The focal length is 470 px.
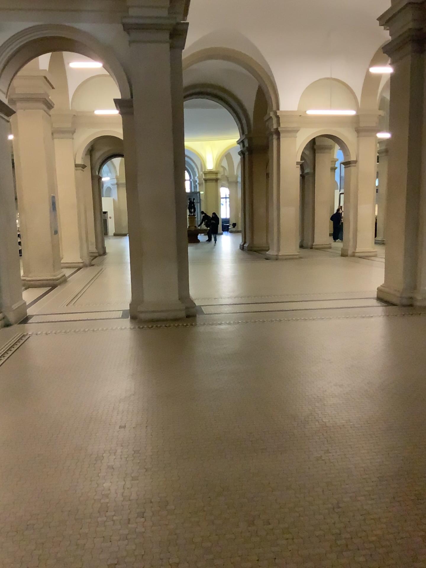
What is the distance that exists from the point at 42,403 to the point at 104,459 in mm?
1139

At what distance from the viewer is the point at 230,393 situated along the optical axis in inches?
158

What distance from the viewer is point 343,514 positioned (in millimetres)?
2402

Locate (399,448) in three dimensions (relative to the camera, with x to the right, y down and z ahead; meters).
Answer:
(1.21, 1.10, 3.04)

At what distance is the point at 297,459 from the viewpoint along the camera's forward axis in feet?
9.63

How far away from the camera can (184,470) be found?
9.30 feet

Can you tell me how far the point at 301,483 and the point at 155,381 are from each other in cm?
194

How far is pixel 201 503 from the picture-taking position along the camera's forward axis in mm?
2514

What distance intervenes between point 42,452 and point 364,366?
2.98m

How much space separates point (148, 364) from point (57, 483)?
209 cm

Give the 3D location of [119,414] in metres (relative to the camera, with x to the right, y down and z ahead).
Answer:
(-0.71, 1.06, 3.63)

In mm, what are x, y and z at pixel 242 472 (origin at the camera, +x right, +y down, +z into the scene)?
(177, 1160, 2801)

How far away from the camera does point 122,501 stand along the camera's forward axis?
2.54 meters

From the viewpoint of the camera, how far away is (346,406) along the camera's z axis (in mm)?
3695

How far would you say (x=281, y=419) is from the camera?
3500 mm

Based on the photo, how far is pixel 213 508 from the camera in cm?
248
